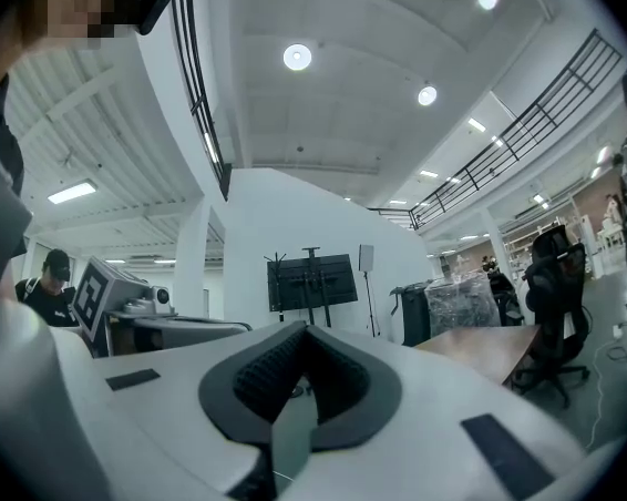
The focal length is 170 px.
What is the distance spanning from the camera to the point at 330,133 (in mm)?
4642

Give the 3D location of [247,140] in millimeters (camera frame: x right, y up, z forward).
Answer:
(-1903, 3183, 4096)

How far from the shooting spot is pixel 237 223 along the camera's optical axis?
8.360 ft

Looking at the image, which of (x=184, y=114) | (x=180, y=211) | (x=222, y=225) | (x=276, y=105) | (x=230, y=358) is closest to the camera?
(x=230, y=358)

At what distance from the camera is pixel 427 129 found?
383.3 cm

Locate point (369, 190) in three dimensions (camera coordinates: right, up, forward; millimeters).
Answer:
(2637, 2817, 7376)

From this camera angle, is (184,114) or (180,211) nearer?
(184,114)

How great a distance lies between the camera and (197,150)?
1265 mm

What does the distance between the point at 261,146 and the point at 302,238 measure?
4.16 meters

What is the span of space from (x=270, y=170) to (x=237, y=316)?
261.6 cm

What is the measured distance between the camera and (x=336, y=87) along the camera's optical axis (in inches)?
126.49

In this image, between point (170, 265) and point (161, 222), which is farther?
point (170, 265)

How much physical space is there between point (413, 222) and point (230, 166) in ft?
18.96

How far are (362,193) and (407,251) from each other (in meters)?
5.36

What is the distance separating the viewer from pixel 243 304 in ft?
7.32

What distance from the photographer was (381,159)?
579.9 cm

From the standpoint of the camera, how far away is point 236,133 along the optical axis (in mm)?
3132

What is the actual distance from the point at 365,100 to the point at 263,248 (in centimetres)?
482.0

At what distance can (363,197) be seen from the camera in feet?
25.41

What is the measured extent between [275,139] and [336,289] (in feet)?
16.21

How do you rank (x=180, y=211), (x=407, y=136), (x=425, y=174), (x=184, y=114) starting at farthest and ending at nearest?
(x=425, y=174)
(x=407, y=136)
(x=180, y=211)
(x=184, y=114)

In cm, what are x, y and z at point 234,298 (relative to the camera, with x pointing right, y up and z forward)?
(-113.0, -70.0, 223.1)

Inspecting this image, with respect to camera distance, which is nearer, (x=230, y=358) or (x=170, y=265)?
(x=230, y=358)
